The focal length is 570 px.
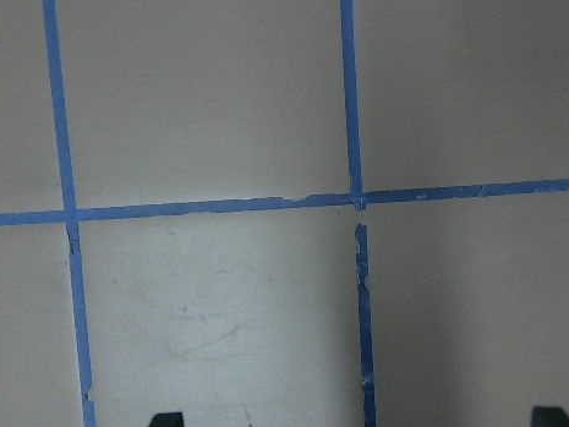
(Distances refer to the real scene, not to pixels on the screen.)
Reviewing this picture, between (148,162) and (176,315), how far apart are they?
127mm

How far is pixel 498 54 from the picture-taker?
44.7 cm

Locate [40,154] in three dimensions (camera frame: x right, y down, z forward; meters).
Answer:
(-0.194, -0.047, 0.468)

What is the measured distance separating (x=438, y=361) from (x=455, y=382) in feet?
0.078

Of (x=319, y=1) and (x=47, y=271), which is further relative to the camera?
(x=47, y=271)

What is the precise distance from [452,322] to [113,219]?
291 mm

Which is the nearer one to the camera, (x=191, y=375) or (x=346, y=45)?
(x=346, y=45)

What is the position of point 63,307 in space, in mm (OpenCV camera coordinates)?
(-182, 78, 481)

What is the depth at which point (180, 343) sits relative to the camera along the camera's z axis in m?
0.480

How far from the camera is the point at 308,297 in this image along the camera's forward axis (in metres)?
0.473

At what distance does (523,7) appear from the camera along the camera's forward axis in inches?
17.42

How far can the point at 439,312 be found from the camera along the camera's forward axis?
0.471m

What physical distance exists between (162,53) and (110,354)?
0.817ft

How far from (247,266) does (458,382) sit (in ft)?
0.666

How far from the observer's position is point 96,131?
0.464m

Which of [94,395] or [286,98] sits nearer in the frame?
[286,98]

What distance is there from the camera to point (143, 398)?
486mm

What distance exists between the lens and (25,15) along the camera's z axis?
0.455 m

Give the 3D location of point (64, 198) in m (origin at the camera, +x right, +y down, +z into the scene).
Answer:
(-0.177, -0.012, 0.471)

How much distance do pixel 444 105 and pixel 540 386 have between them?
0.251 metres

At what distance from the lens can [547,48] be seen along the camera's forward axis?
445 millimetres
